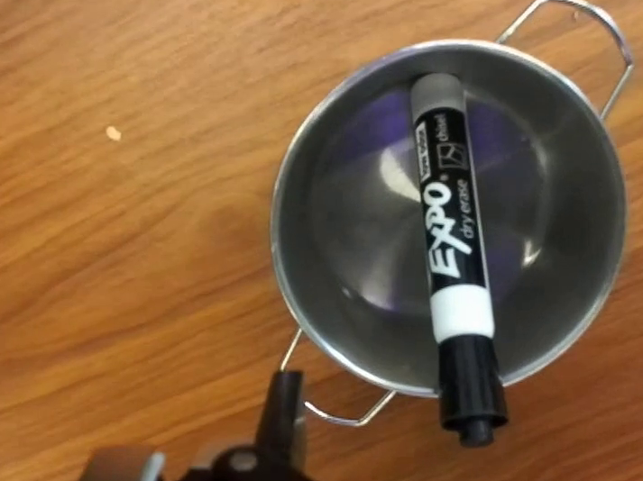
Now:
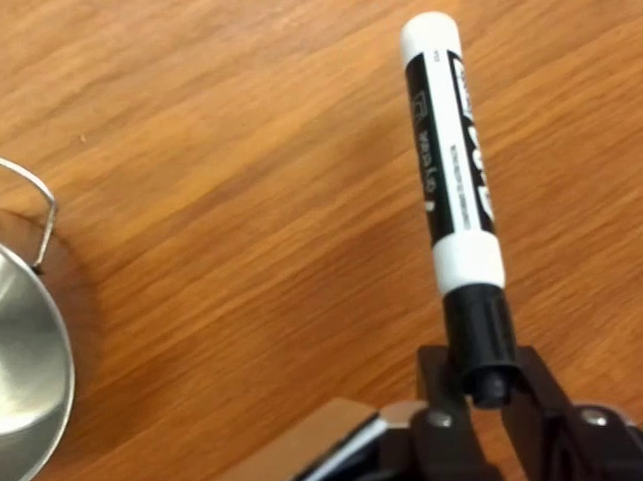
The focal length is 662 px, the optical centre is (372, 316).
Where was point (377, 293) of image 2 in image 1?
out of view
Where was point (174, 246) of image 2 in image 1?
[641, 148]
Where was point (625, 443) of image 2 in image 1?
on the gripper
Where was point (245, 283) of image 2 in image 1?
out of view
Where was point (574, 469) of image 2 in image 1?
on the gripper
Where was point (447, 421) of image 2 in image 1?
on the gripper
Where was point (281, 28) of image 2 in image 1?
out of view
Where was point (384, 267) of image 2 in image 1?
out of view
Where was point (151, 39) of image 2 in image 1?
out of view
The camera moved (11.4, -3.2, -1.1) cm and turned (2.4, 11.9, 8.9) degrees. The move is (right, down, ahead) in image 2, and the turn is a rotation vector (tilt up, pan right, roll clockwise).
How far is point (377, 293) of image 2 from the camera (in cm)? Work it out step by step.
Same point in image 1: out of view, so can't triangulate
Depth by eye ≈ 28.3 cm
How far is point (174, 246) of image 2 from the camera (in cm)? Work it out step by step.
Same point in image 1: (641, 148)
Lens distortion: small
With the camera's turn undone = (641, 148) rotated by (-2.4, -11.9, -8.9) degrees = (465, 159)
Shift in x = 465 − 174 = 291 px
Pixels from centre = 465 − 372 = 93 px
Depth = (focal length × move right − pixels from centre × move ahead) ÷ shift = (662 × 11.4 − 93 × (-1.1)) ÷ 291 = (7546.8 − (-102.3)) ÷ 291 = 7649.1 ÷ 291 = 26.3 cm
